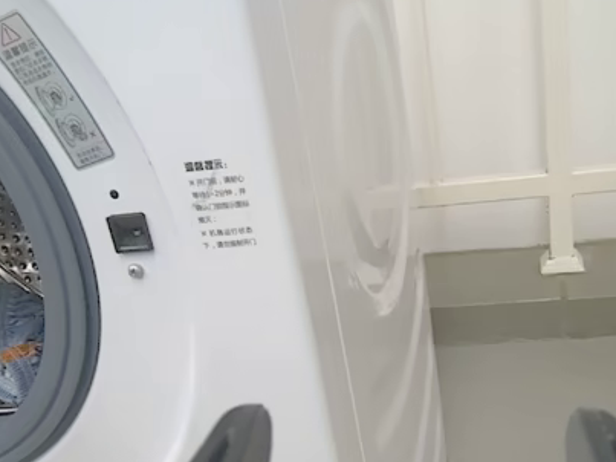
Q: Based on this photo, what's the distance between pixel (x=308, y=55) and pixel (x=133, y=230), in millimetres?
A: Best guess: 143 millimetres.
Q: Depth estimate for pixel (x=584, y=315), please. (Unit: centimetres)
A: Approximately 125.7 centimetres.
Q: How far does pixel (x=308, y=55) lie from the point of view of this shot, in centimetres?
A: Around 46.8 centimetres.
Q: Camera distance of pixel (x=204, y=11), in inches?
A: About 15.0 inches from the camera.
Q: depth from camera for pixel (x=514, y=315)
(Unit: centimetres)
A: Approximately 128.5 centimetres.
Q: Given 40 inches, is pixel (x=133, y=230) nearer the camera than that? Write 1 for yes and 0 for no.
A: 1
